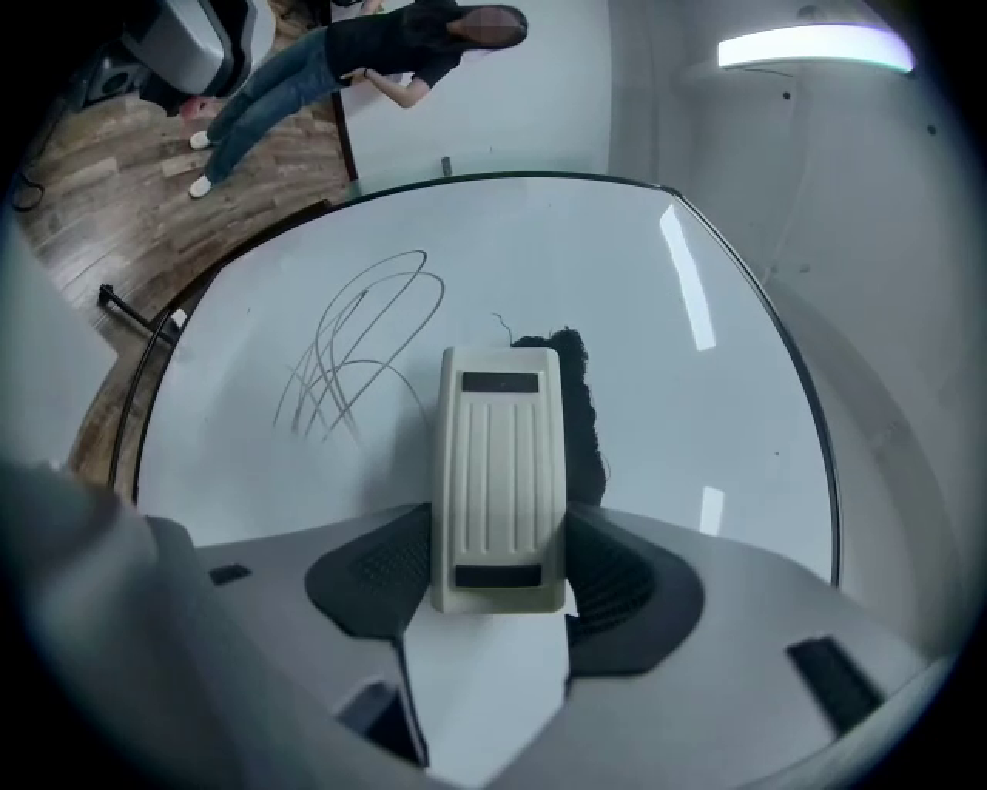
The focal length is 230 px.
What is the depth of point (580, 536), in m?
0.075
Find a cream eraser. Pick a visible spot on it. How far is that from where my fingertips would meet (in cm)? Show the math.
Where the fingertips would meet: at (483, 502), depth ~ 10.7 cm
Cream eraser: at (497, 462), depth ~ 8.9 cm
Forward = object depth - fingertip depth = 8.9 - 10.7 = -1.8 cm
Right of the fingertips ~ 0.7 cm
Down from the fingertips ~ -2.6 cm
Distance = sqrt(forward**2 + right**2 + down**2) = sqrt((-1.8)**2 + 0.7**2 + (-2.6)**2) = 3.2 cm
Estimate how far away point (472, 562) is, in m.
0.078
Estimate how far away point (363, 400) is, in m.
0.134
